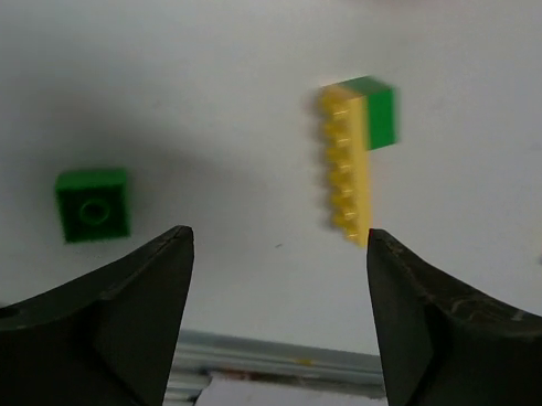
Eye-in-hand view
(1) side-to-side offset of the small green brick at (93, 204) from fingertips
Solution: 0.094 m to the left
(2) Is the small green brick at (93, 204) beyond where the jaws end up after a 0.02 m advance along their pointing direction? (yes/no)
Solution: yes
